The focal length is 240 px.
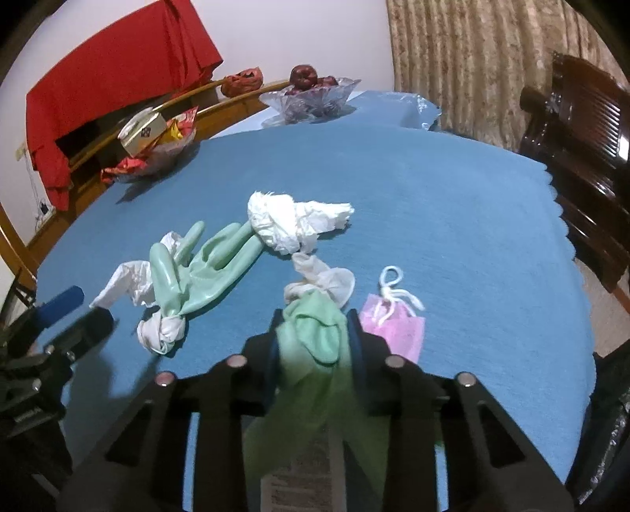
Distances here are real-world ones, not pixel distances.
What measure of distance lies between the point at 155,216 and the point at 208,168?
6.01 inches

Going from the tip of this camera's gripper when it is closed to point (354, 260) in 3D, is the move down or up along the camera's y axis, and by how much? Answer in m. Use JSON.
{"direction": "up", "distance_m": 0.035}

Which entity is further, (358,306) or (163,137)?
(163,137)

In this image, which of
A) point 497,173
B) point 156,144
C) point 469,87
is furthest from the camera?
point 469,87

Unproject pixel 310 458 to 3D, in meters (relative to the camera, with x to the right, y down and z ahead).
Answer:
(-0.003, 0.110, 0.099)

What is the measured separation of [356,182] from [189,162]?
0.442 metres

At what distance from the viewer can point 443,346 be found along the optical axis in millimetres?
132

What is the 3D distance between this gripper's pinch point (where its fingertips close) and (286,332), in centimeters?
3.1

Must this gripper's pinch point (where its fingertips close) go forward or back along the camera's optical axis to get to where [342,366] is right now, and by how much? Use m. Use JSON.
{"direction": "back", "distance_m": 0.035}

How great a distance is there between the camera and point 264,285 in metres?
0.197

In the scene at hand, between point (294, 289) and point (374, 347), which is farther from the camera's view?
point (294, 289)

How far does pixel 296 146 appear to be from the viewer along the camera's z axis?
15.56 inches

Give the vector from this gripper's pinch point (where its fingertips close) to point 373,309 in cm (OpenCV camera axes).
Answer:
(3.6, -0.3, 2.2)

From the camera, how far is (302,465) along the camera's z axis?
3.81 inches

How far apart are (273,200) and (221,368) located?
0.152 m

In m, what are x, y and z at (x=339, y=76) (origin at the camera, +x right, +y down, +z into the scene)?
(0.191, -1.517, 1.590)

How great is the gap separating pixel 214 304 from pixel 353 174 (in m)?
0.226

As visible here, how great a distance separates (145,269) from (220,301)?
7.6cm

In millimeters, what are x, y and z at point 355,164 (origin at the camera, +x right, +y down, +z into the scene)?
(54, -129, 314)

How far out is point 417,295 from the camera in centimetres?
16.3

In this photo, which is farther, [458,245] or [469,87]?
[469,87]

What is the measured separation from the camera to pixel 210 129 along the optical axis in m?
1.037

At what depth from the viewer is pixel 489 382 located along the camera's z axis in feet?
0.350

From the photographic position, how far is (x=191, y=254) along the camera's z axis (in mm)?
213

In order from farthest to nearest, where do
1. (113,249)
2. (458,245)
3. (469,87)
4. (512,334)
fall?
(469,87), (113,249), (458,245), (512,334)

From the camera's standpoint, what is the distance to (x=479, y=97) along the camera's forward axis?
126.2 cm

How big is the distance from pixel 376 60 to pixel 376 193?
89.72 inches
